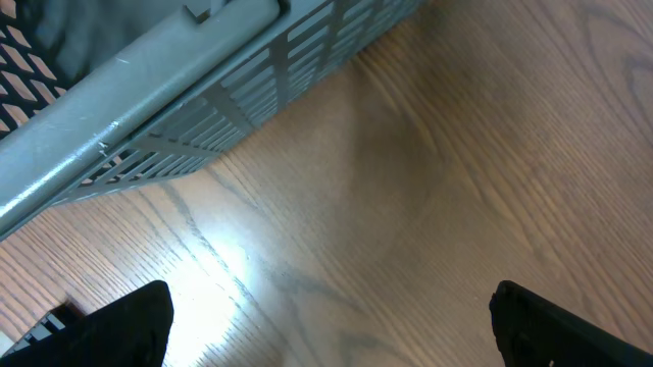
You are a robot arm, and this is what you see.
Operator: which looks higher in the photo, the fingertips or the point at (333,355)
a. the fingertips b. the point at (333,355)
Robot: a
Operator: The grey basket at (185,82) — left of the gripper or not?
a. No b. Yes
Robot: b
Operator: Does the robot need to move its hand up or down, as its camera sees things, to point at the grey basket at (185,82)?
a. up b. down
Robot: a
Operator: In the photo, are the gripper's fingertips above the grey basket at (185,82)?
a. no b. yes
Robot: a
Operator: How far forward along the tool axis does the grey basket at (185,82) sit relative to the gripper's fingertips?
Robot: 1.5 cm.
